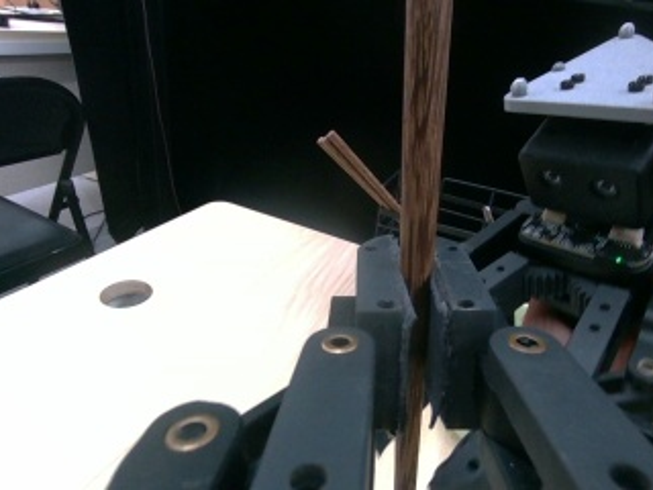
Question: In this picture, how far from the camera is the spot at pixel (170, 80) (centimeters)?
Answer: 143.1

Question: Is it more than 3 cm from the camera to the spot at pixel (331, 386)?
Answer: yes

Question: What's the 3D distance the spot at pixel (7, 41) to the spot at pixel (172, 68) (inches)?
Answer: 17.2

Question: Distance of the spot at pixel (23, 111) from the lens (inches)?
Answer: 33.1

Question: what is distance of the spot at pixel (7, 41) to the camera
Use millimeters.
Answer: 1334

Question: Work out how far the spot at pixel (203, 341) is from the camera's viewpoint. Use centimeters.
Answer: 42.9

